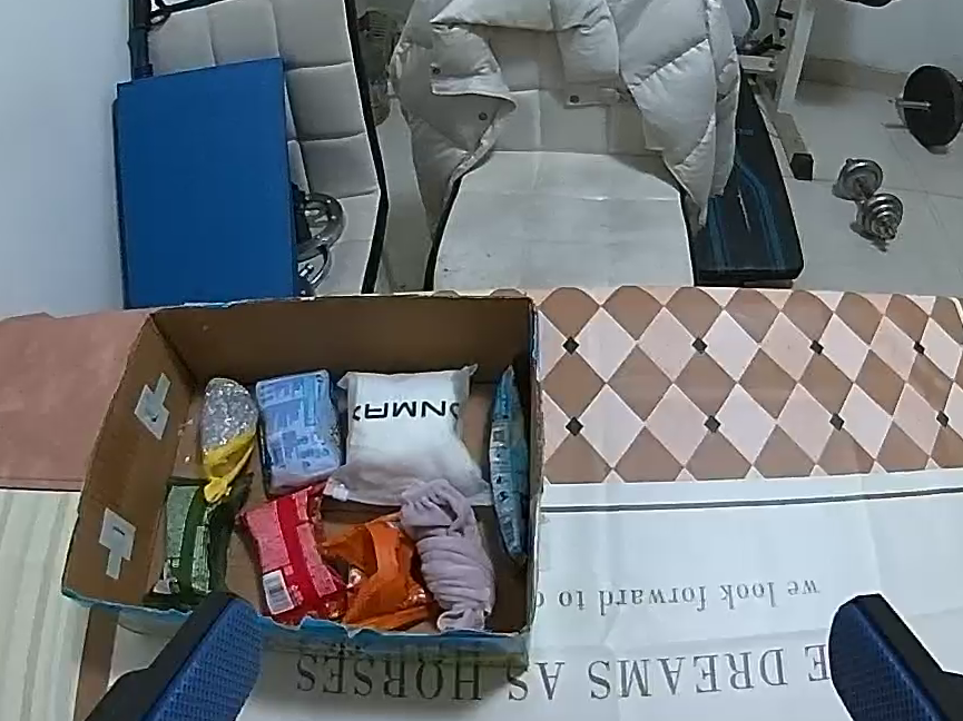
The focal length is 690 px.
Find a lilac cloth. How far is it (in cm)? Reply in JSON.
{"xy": [454, 554], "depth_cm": 45.5}
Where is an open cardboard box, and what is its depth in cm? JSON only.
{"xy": [125, 448], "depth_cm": 46.9}
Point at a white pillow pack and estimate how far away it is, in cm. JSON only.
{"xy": [400, 431], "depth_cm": 49.3}
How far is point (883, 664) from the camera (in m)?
0.092
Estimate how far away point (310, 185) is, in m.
1.150
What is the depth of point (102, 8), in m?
0.778
